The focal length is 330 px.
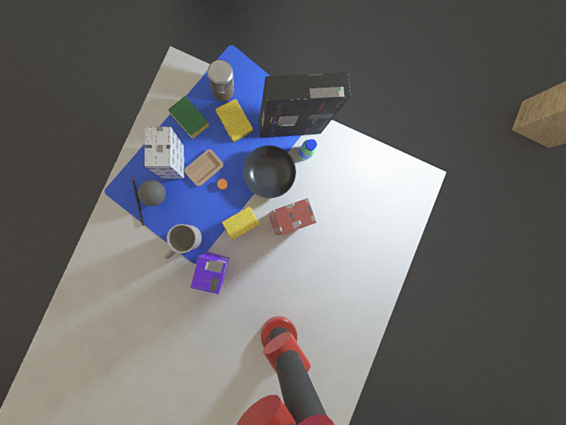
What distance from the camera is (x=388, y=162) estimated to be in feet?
3.406

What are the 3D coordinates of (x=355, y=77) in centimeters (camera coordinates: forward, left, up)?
(182.7, -39.0, 73.4)

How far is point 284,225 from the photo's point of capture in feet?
2.677

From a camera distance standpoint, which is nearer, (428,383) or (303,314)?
(303,314)

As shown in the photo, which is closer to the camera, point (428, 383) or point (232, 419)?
point (232, 419)

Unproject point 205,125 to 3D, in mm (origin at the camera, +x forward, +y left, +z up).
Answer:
(955, 223, 251)

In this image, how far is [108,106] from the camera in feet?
5.441

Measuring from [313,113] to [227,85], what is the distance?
25.1 cm

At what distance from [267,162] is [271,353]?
0.527m

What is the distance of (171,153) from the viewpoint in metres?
0.792

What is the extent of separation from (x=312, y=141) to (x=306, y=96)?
0.646 ft

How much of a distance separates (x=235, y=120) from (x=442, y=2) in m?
1.676

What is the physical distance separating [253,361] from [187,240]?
1.308ft

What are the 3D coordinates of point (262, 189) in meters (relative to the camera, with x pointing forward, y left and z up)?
(0.975, 0.062, 0.069)

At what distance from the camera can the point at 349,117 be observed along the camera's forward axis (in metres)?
1.809

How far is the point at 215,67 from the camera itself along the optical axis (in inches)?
34.06

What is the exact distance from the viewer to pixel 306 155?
948 mm

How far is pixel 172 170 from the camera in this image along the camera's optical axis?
82.8 centimetres

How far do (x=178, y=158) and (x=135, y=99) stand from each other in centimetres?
102.2

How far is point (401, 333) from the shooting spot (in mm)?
1771
